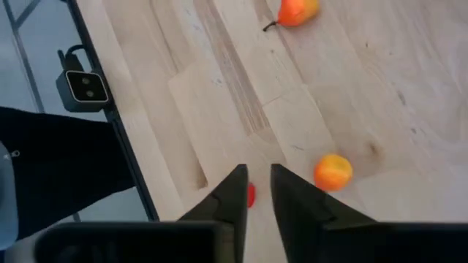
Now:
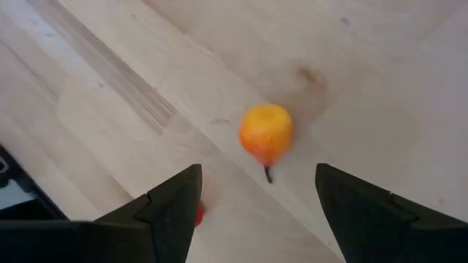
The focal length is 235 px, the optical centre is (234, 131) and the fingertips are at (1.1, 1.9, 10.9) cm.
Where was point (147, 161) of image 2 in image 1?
[227, 147]
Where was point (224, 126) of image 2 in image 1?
[299, 152]
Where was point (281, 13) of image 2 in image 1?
[376, 105]
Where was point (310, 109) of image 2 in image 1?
[364, 170]
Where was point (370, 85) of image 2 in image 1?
[410, 174]
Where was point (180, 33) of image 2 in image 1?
[301, 82]
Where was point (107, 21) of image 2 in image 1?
[249, 43]
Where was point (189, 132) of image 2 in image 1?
[272, 144]
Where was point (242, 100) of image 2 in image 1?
[321, 143]
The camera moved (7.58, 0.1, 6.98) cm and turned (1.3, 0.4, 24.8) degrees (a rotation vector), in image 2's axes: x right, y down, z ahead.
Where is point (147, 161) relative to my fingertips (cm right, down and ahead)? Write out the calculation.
Same point in image 1: (227, 147)
Lens distortion: small
Corrected for the turn = (227, 147) rotated by (-1.3, -0.4, -24.8) degrees = (234, 154)
Parallax in x = 234 - 147 = 87 px
Pixels from centre = 234 - 234 = 0 px
Depth = (focal length * move right - pixels from centre * move ahead) / parallax = (235 * 7.58 - 0 * 6.98) / 87 = (1781.3 - 0) / 87 = 1781.3 / 87 = 20.5 cm
Right of the camera = (x - centre x) * depth / focal length = (147 - 234) * 20.5 / 235 = -7.6 cm
Down from the camera = (y - centre y) * depth / focal length = (161 - 131) * 20.5 / 235 = 2.6 cm
Offset = (right, down, depth) - fingertips = (-7.6, 2.6, 20.5) - (1.1, 1.9, 10.9) = (-8.7, 0.7, 9.6) cm
Is that point where the fingertips would close? no
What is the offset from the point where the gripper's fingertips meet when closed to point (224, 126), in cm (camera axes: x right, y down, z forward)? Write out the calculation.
Same point in image 1: (299, 152)
Lens distortion: small
Corrected for the turn = (299, 152) rotated by (-1.3, -0.4, -24.8) degrees = (301, 128)
Parallax in x = 301 - 224 = 77 px
Pixels from centre = 301 - 234 = 67 px
Depth = (focal length * move right - pixels from centre * move ahead) / parallax = (235 * 7.58 - 67 * 6.98) / 77 = (1781.3 - 467.66) / 77 = 1313.64 / 77 = 17.1 cm
Right of the camera = (x - centre x) * depth / focal length = (224 - 234) * 17.1 / 235 = -0.7 cm
Down from the camera = (y - centre y) * depth / focal length = (126 - 131) * 17.1 / 235 = -0.4 cm
Offset = (right, down, depth) - fingertips = (-0.7, -0.4, 17.1) - (1.1, 1.9, 10.9) = (-1.8, -2.3, 6.2) cm
Is that point where the fingertips would close? no
